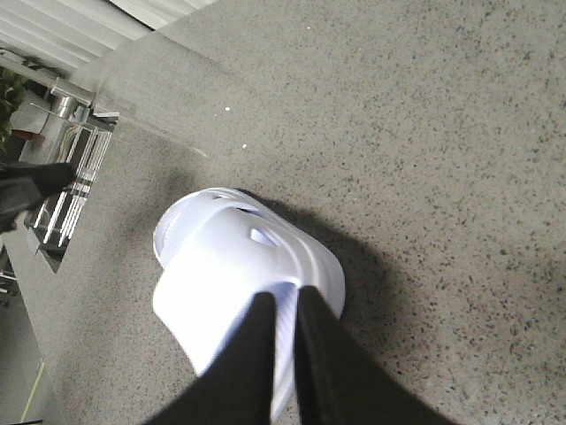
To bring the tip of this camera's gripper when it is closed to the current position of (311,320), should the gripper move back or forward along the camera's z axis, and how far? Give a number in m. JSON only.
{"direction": "back", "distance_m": 0.022}

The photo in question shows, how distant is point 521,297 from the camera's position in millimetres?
212

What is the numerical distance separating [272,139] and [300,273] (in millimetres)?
217

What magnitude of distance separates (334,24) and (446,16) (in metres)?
0.127

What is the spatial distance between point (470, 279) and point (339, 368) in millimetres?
179

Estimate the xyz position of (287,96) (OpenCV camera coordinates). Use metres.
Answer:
(0.001, -0.105, 0.430)

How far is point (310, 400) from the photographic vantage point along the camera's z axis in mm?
83

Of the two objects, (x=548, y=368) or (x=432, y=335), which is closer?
(x=548, y=368)

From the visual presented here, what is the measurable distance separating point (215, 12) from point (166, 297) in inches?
20.43

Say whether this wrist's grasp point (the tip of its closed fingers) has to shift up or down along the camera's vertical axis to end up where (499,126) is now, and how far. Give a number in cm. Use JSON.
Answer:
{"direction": "up", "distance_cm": 7.6}

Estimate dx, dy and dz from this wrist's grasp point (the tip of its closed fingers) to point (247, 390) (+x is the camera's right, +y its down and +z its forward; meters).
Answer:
(-0.008, 0.001, -0.041)

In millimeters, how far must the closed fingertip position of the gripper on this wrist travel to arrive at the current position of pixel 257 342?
26

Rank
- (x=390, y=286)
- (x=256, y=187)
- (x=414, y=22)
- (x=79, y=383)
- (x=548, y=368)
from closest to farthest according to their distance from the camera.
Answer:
1. (x=548, y=368)
2. (x=390, y=286)
3. (x=414, y=22)
4. (x=256, y=187)
5. (x=79, y=383)

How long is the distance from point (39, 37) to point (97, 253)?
868 mm

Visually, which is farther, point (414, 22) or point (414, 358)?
point (414, 22)

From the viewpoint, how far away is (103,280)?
64.2cm

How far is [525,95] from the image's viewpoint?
24.5 centimetres

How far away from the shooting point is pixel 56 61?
57.26 inches

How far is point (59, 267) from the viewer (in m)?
0.841

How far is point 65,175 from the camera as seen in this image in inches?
16.90

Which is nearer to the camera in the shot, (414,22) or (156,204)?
(414,22)

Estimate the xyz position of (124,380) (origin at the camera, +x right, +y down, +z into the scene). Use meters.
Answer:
(-0.181, 0.198, 0.488)

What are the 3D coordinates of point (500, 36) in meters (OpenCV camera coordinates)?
(0.132, -0.103, 0.270)

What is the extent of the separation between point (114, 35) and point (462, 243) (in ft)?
3.332

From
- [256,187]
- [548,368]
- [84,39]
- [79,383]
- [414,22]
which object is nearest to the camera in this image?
[548,368]

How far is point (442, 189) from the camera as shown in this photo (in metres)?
0.265

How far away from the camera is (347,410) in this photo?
6.8cm
